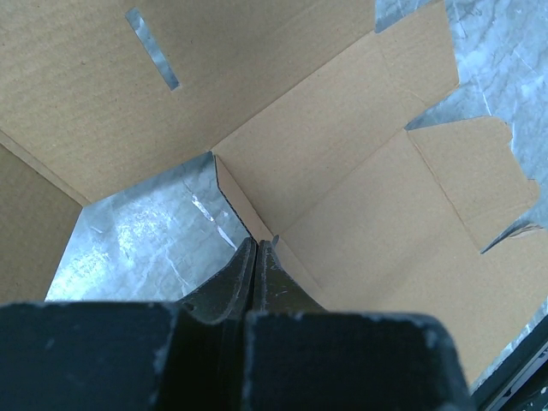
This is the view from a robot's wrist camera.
Tell me how far into the scene point (542,159) sits, measured from the camera. (in centimeters) Format: JSON
Answer:
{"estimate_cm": 23.6}
How far does point (527,48) sit from point (199,71) in centimeters? Format: JSON
Answer:
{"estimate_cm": 24.1}
Estimate how far from the lens point (527,48) is. (in centimeters) Format: JSON
Answer:
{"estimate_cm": 23.8}
